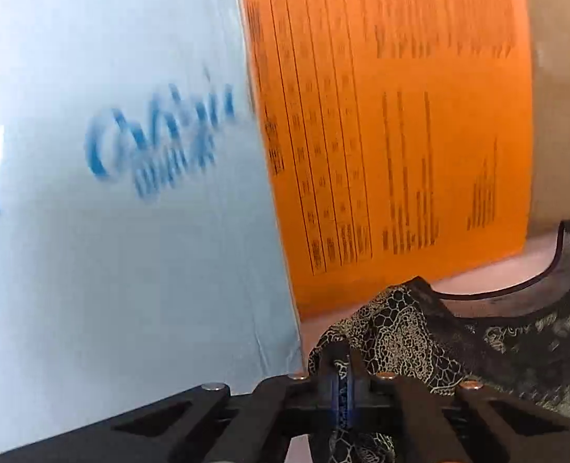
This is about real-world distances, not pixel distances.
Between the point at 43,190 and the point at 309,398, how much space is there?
0.10m

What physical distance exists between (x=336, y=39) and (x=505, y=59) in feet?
0.36

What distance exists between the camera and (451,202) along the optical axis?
0.728 feet

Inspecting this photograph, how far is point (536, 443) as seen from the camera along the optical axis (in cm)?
5.4

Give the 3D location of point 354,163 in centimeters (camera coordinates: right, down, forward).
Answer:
(3.7, -3.7, 20.6)

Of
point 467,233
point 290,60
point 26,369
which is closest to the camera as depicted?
point 26,369

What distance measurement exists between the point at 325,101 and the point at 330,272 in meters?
0.10

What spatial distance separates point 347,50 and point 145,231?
0.438 ft

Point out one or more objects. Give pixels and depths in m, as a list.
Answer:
- orange printed box (388, 108): 0.199 m

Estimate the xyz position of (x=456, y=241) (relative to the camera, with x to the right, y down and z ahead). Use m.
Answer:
(0.108, 0.005, 0.229)

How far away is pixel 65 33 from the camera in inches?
3.91

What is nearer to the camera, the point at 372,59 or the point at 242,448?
the point at 242,448

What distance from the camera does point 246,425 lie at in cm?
7.5

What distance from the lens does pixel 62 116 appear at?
0.353ft

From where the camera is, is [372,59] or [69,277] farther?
[372,59]

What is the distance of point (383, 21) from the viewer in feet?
0.59

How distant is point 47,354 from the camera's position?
0.12 metres

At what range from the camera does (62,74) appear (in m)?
0.10
